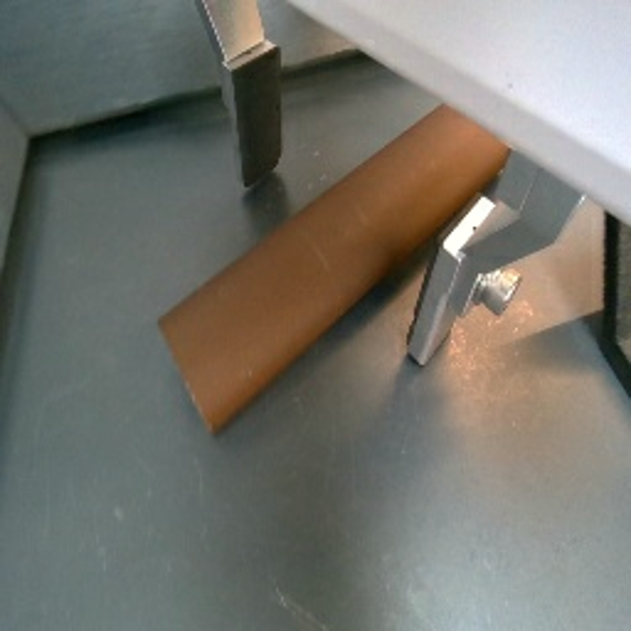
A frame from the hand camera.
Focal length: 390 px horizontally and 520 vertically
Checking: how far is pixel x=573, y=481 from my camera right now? roughly 11.3 centimetres
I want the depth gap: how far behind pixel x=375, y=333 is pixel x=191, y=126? roughly 5.9 centimetres
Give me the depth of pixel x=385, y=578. roughly 10.4 centimetres
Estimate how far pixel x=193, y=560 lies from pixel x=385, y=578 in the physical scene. roughly 5.3 centimetres
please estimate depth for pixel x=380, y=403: roughly 12.6 centimetres
